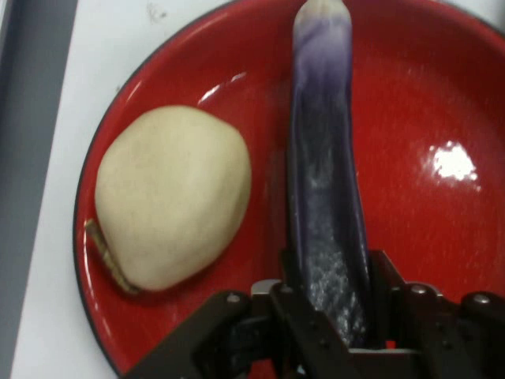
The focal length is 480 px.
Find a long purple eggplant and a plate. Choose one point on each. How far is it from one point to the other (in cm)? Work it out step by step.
Long purple eggplant: pixel (328, 238), depth ~ 17.6 cm
Plate: pixel (428, 110), depth ~ 25.6 cm
Gap in the image plane ~ 8.9 cm
Depth gap = 25.6 - 17.6 = 8.0 cm
Distance = sqrt(gap in the image plane**2 + depth gap**2) = sqrt(8.9**2 + 8.0**2) = 12.0 cm
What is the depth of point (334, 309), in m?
0.17
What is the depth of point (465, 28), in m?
0.23
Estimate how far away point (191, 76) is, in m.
0.27
